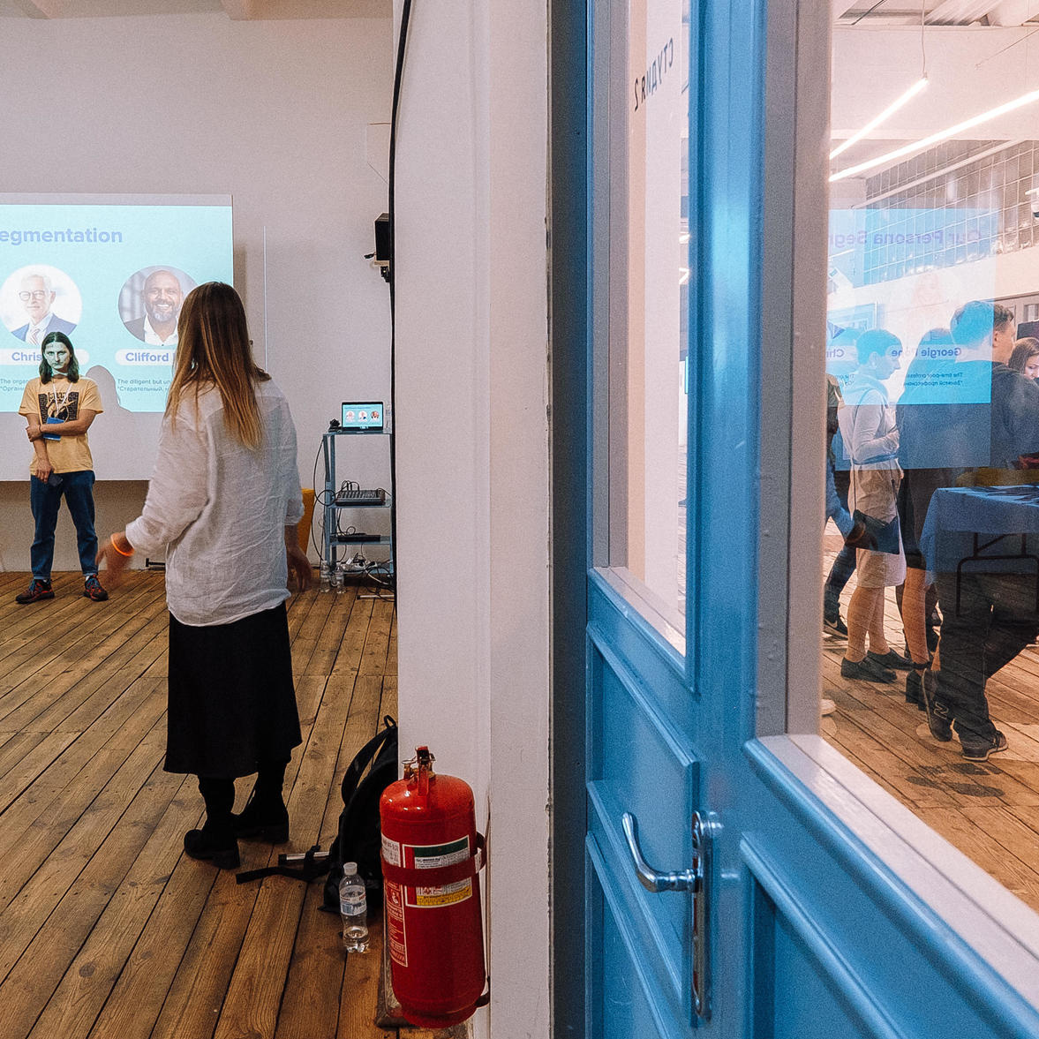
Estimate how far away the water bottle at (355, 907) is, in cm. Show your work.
Endpoints: (351, 861), (357, 953)
Real span: about 23.5 cm
Apparent span = sqrt((357 - 351)^2 + (953 - 861)^2) = 92 px
Focal length: about 940 px
Depth = focal length * real span / apparent span = 940 * 23.5 / 92 = 240.1 cm
